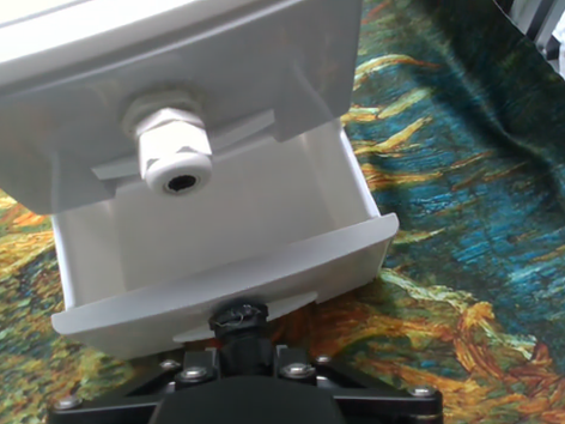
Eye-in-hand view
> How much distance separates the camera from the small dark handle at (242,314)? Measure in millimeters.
195 mm.
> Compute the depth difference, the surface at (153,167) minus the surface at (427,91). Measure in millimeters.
-209 mm.
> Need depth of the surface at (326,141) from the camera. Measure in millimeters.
331 mm.
